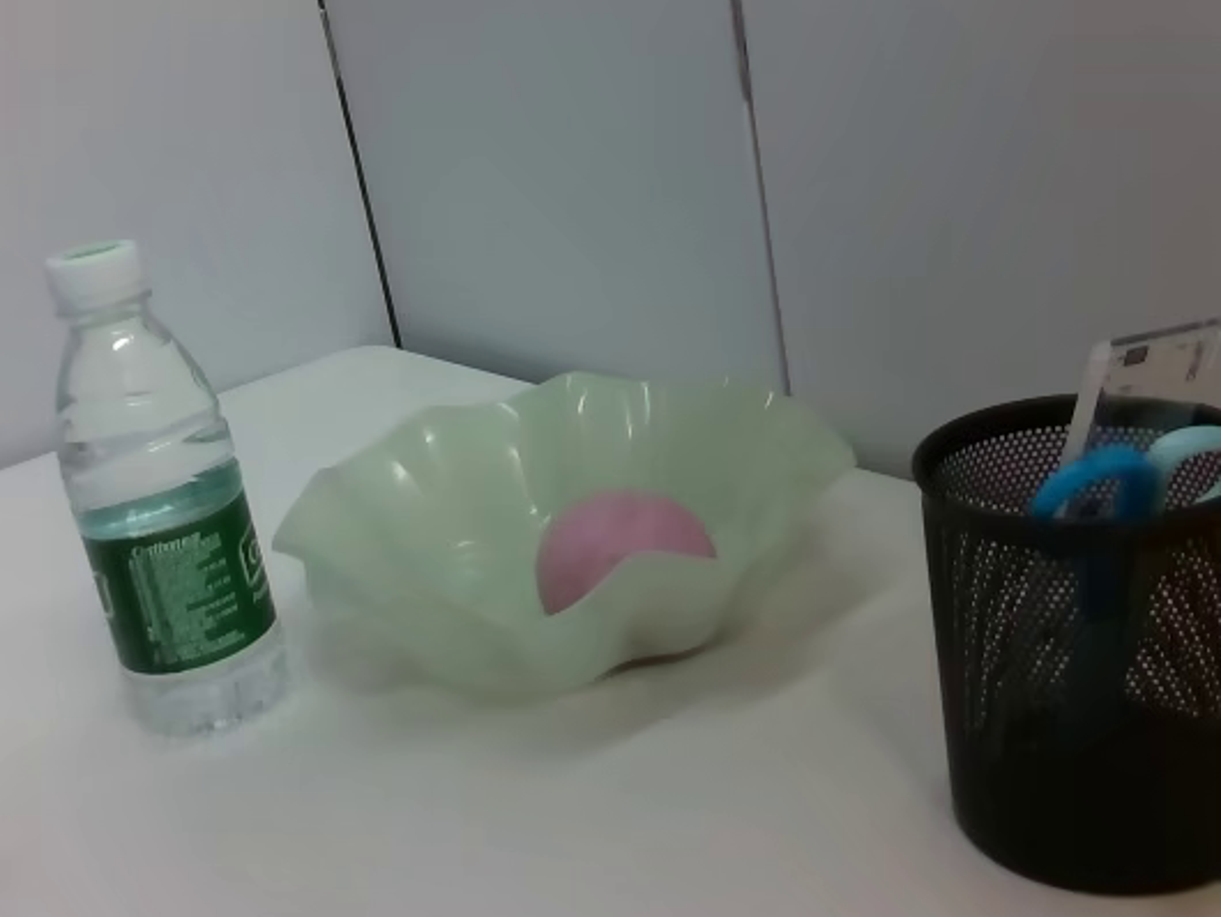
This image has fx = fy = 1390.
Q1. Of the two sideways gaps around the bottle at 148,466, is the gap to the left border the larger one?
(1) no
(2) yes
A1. 1

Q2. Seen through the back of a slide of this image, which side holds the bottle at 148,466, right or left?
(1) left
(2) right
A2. 2

